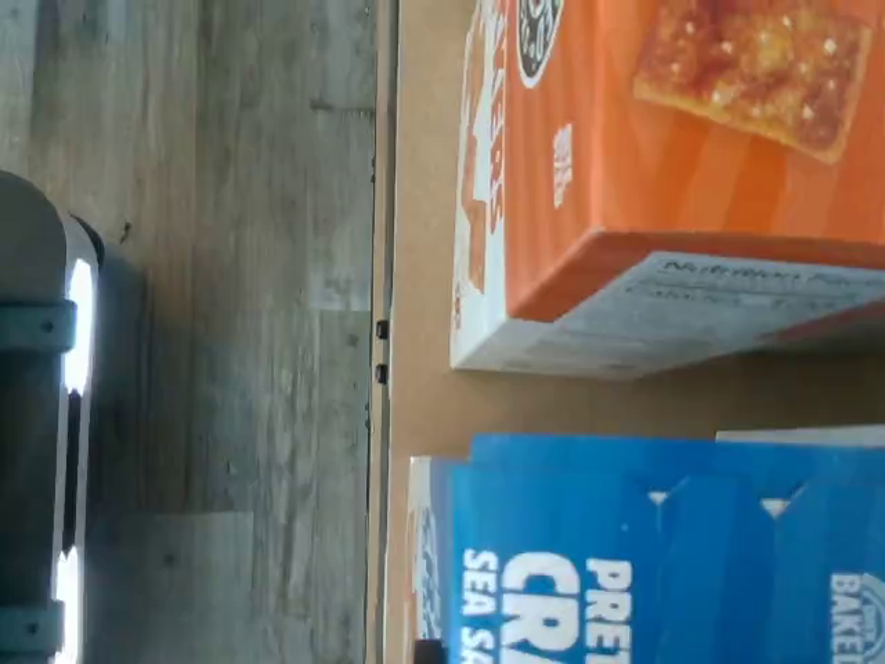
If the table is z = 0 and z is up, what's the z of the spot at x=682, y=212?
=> around 21 cm
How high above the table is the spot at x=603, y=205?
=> around 21 cm
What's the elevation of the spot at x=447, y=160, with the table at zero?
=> around 0 cm
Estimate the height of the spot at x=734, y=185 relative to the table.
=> around 21 cm
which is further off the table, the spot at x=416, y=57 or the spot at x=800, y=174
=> the spot at x=800, y=174
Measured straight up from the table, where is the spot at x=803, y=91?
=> around 21 cm
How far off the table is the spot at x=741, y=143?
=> around 21 cm
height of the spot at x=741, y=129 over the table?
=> around 21 cm
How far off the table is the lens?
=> around 33 cm
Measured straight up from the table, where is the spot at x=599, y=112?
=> around 21 cm
